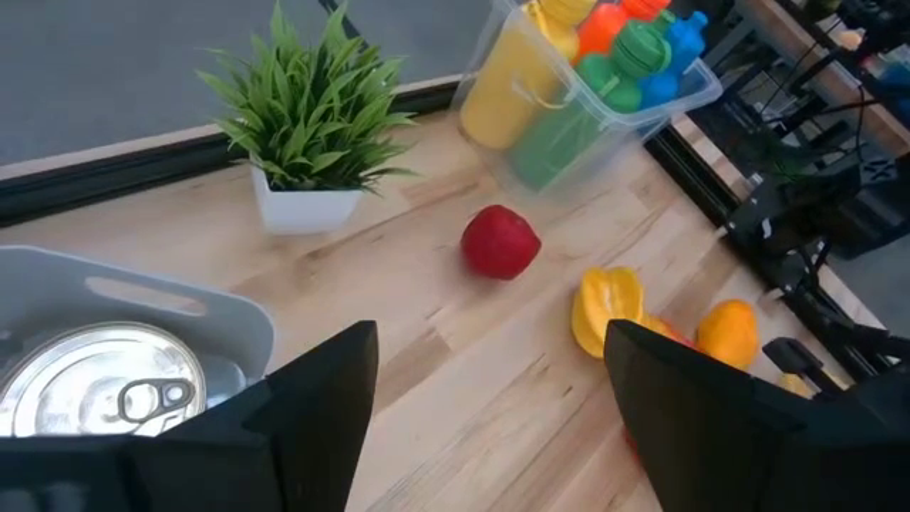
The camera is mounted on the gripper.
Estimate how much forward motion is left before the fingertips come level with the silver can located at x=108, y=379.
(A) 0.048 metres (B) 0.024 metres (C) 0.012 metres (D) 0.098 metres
D
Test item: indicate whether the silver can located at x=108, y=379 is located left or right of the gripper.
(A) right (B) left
B
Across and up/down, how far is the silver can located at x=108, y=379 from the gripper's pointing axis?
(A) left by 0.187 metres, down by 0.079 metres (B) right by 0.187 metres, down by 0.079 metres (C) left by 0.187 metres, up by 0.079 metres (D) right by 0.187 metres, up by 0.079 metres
A
